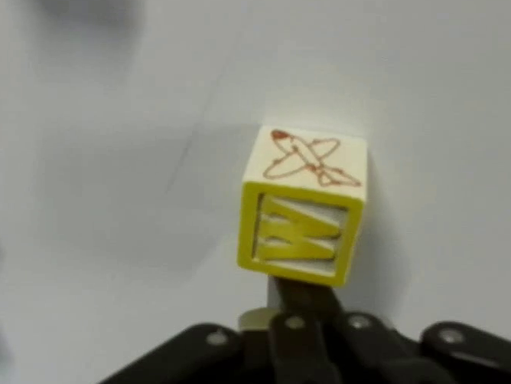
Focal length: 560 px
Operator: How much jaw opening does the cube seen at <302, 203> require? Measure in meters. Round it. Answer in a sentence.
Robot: Edge to edge, the cube seen at <302, 203> spans 0.03 m.
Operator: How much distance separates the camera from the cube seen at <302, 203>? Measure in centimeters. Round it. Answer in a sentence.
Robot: From the lens, the cube seen at <302, 203> is about 15 cm away.
